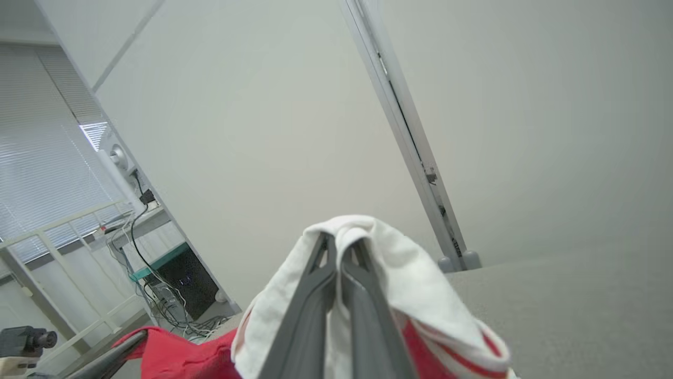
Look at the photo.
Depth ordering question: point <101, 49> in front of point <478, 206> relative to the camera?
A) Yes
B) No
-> B
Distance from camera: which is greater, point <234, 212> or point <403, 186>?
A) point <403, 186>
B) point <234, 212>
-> B
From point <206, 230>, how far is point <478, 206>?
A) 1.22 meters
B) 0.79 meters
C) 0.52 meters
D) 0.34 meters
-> B
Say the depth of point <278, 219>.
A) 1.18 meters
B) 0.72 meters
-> B
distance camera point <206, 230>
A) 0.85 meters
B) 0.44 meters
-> A
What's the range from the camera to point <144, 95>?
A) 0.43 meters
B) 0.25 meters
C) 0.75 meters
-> C
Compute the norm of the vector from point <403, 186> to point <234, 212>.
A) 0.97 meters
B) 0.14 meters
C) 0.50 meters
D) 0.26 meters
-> C
